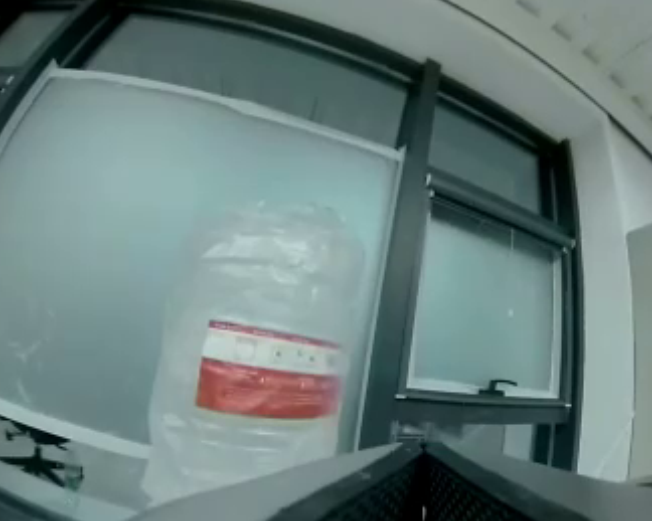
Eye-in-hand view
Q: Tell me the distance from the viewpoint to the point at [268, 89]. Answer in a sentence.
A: In this image, the depth of the point at [268, 89] is roughly 1.264 meters.
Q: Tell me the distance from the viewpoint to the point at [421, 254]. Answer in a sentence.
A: In this image, the depth of the point at [421, 254] is roughly 0.999 meters.
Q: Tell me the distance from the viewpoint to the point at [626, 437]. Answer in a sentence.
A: In this image, the depth of the point at [626, 437] is roughly 0.623 meters.
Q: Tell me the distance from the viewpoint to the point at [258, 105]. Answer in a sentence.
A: In this image, the depth of the point at [258, 105] is roughly 1.142 meters.
